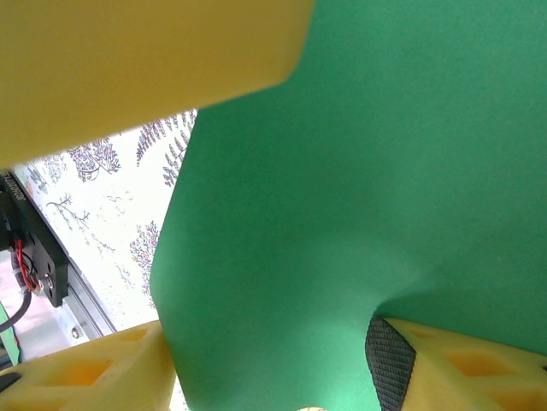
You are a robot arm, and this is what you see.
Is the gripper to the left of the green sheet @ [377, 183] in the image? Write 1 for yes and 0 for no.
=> 1
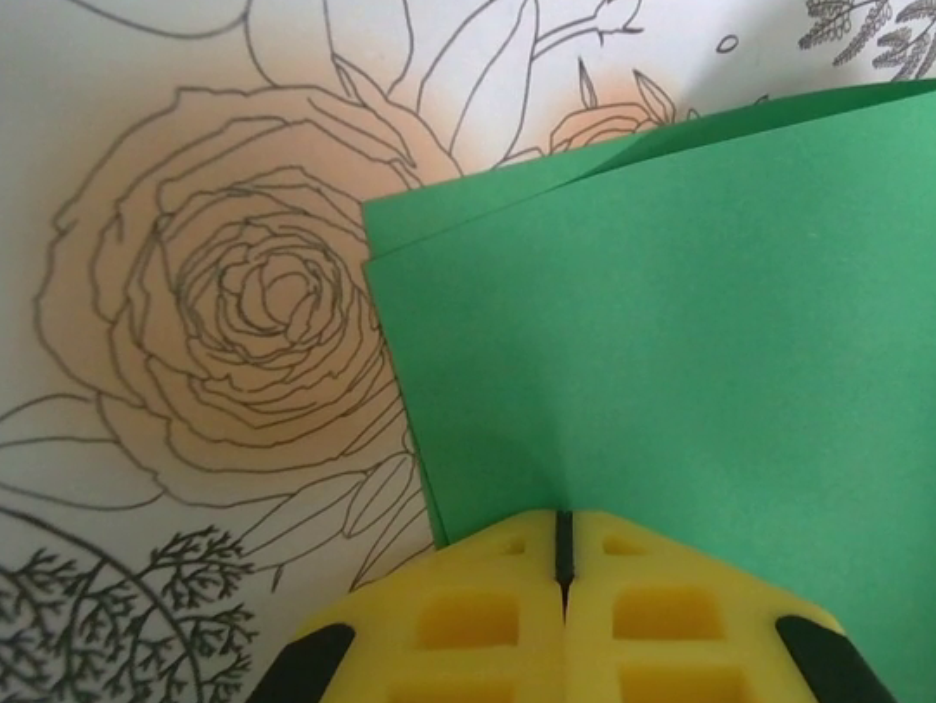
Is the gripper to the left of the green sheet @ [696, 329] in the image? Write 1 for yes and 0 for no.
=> 1
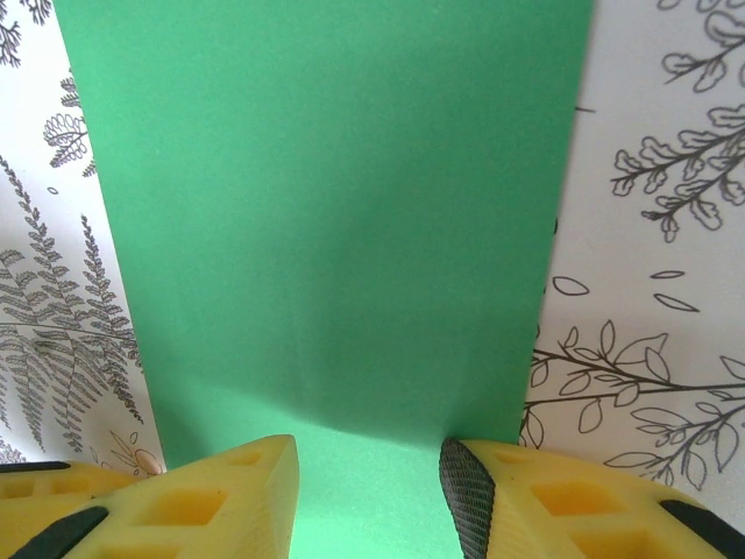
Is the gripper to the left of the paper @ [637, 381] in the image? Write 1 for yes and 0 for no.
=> 1
